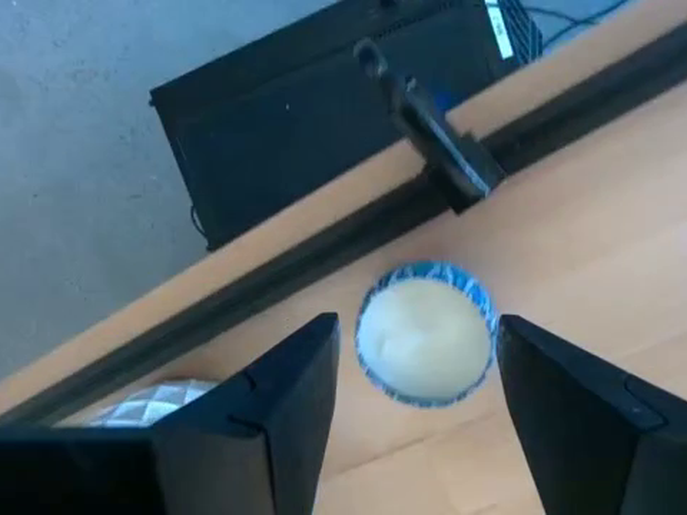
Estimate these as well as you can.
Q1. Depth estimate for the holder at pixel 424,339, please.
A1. 19.7cm

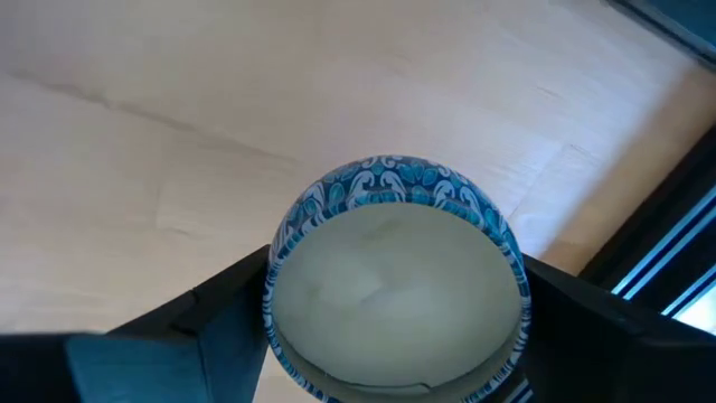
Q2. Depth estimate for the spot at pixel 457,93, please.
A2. 14.6cm

